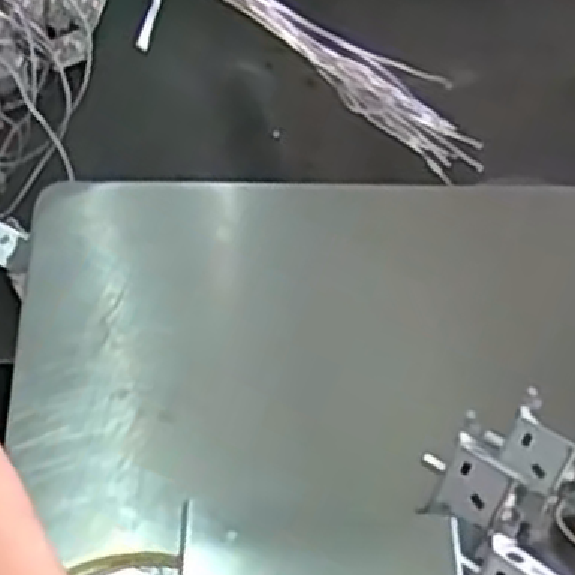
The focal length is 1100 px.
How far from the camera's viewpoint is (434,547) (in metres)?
0.799

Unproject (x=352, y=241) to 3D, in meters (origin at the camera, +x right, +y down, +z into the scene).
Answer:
(0.043, -0.031, 0.740)

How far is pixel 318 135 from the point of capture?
1.046 meters

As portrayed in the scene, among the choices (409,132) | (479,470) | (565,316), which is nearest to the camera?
(479,470)

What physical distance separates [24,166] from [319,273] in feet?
0.913

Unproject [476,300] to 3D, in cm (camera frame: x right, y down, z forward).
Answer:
(12.3, 0.8, 73.2)

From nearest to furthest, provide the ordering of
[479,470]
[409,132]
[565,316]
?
1. [479,470]
2. [565,316]
3. [409,132]

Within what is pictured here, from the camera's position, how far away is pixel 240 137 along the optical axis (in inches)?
40.64

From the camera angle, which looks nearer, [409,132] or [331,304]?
[331,304]

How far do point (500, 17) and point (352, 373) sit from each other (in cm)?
59.0

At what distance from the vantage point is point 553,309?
2.363 feet

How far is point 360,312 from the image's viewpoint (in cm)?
76.3

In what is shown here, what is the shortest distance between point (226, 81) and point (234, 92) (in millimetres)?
31

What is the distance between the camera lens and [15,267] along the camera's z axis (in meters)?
0.849

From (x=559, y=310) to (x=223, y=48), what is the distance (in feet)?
1.652

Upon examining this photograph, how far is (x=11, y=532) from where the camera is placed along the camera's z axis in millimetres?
361

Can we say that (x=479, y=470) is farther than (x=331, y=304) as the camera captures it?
No

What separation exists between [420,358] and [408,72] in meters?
0.319

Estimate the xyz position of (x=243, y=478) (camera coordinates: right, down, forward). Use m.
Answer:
(-0.033, 0.140, 0.823)

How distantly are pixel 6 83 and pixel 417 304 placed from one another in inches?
16.62

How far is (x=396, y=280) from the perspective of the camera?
2.437 ft

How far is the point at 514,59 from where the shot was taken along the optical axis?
1119 mm
